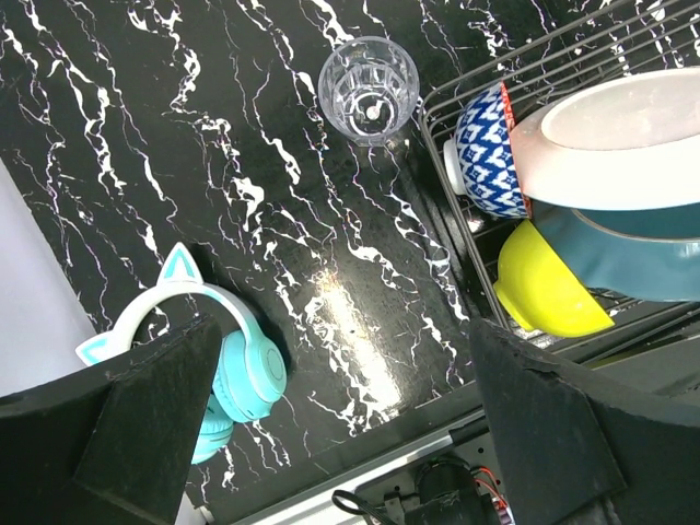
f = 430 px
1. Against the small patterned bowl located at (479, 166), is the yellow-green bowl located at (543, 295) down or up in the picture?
down
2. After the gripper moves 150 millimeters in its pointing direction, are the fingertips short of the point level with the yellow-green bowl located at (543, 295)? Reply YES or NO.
NO
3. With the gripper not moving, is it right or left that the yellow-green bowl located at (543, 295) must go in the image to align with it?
left
